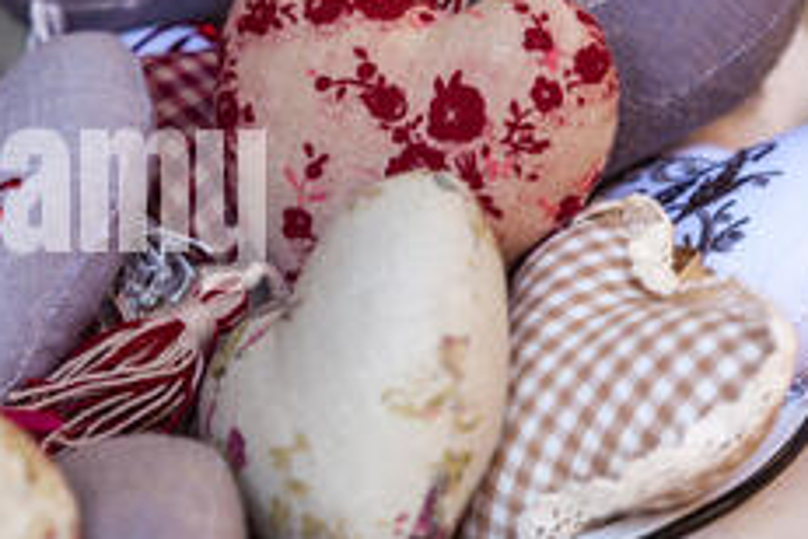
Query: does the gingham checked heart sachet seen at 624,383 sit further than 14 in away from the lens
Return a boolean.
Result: true
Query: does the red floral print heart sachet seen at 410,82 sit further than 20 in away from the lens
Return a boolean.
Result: true
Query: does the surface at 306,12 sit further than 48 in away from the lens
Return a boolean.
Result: false
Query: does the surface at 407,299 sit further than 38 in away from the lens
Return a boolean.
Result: false
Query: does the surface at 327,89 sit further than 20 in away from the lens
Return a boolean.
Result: true
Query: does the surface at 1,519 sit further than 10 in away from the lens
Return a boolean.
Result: true
